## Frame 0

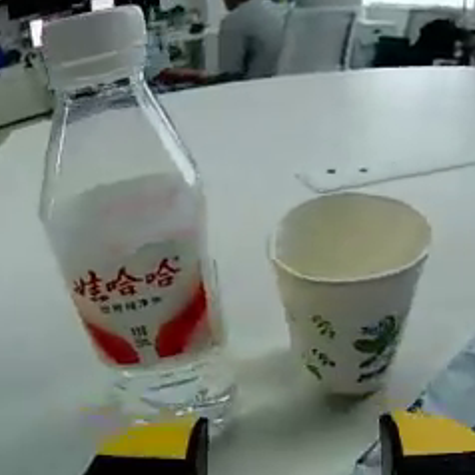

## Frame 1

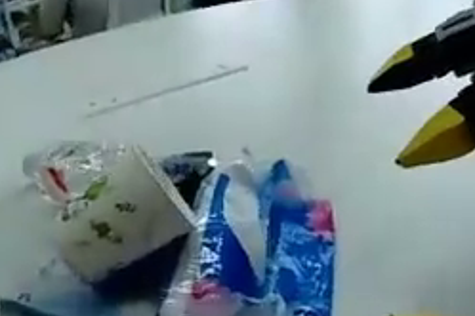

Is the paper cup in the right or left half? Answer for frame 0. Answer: right
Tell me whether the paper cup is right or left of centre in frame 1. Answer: left
